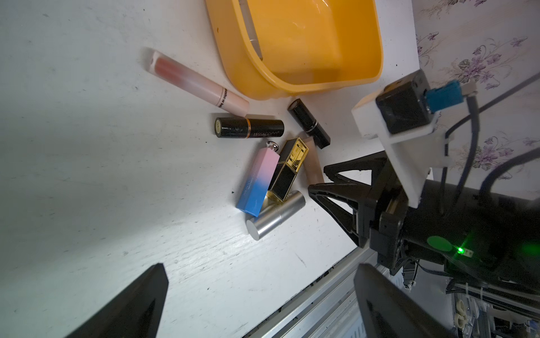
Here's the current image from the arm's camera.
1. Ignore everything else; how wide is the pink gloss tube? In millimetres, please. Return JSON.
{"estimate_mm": 18}
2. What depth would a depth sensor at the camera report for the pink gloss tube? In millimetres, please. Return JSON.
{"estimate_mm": 158}
